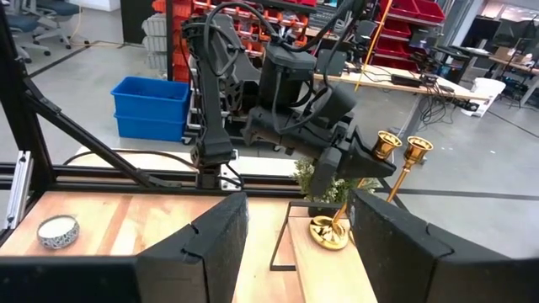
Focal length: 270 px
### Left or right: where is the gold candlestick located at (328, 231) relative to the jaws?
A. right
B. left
A

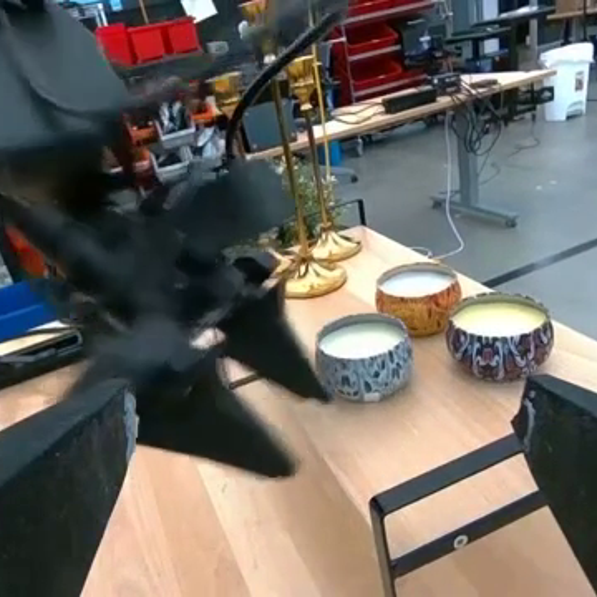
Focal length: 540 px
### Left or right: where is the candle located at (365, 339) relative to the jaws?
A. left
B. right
B

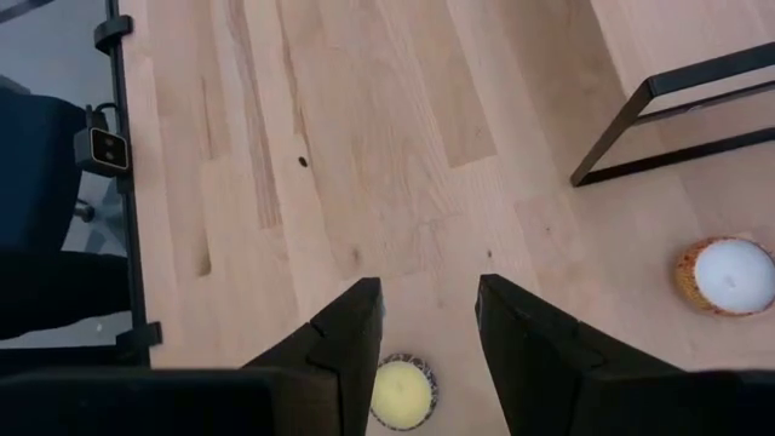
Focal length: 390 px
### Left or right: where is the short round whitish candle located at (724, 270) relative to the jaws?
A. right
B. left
A

